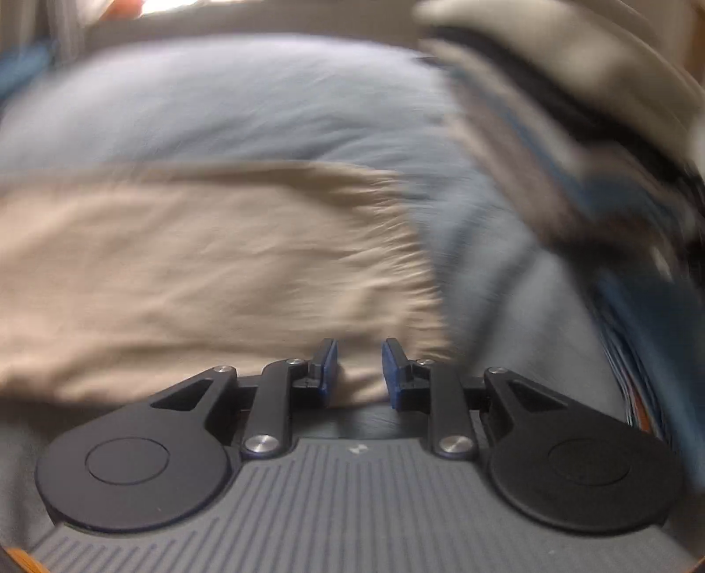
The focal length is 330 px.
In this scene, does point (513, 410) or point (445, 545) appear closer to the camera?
point (445, 545)

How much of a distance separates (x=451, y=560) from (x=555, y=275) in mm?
256

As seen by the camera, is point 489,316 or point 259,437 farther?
point 489,316

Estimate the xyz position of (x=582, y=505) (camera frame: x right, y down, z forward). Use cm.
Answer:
(3.7, 3.6, 3.6)

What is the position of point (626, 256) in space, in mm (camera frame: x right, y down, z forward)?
(254, -27, 236)

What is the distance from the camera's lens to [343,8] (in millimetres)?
1170

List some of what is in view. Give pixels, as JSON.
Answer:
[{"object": "trousers", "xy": [198, 273]}]

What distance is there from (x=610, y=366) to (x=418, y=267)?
16.0 cm

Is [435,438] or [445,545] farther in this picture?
[435,438]

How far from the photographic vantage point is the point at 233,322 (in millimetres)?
172

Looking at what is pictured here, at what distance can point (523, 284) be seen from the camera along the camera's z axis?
22.7 centimetres

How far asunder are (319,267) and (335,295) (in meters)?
0.02

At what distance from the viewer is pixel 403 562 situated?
3.3 cm

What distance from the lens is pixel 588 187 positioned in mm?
189

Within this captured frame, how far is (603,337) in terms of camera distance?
19.5 cm

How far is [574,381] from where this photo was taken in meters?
0.17

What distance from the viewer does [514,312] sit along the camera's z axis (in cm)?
20.7

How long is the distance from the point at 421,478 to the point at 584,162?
0.23m
